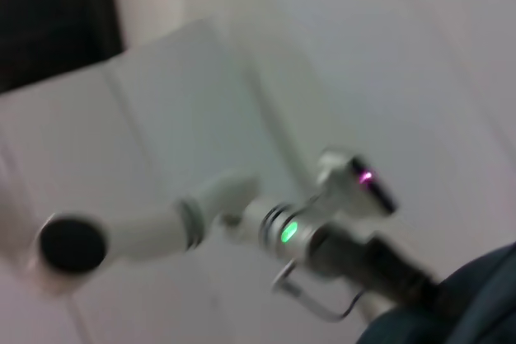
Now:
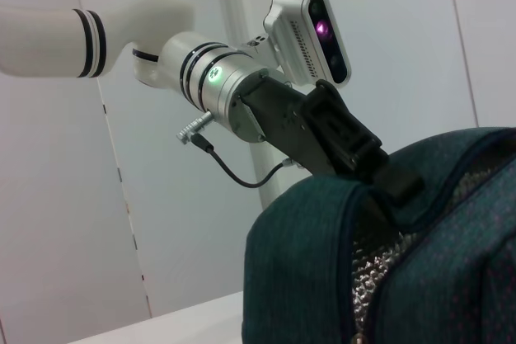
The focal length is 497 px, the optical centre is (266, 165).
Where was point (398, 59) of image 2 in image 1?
[441, 154]
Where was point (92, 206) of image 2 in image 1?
[198, 343]
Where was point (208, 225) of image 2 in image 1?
[307, 339]
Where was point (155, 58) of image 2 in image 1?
[237, 222]
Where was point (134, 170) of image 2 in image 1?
[228, 300]
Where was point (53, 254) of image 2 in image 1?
out of view
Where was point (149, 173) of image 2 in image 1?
[242, 300]
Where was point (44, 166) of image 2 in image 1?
[149, 315]
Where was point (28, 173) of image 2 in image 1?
[137, 325]
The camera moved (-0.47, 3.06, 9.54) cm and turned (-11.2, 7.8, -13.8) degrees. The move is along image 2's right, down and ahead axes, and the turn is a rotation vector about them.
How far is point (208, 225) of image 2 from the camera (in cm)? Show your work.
Same point in image 1: (307, 339)
Lens distortion: small
With the camera's turn undone = (307, 339) rotated by (11.2, -7.8, 13.8) degrees = (210, 233)
Parallax in y = 233 - 225 = 8 px, too small to triangulate
Depth by eye: about 128.3 cm
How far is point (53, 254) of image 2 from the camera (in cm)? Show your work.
Same point in image 1: out of view, so can't triangulate
Depth by eye: about 127.7 cm
